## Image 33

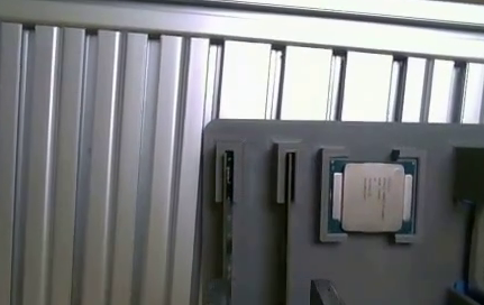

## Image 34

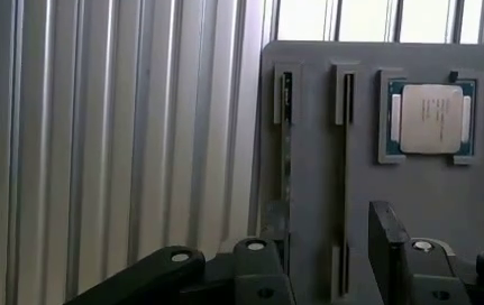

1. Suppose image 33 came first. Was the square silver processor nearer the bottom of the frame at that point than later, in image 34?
Yes
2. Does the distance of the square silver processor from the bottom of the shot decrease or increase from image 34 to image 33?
Decrease
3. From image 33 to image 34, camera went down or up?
Down
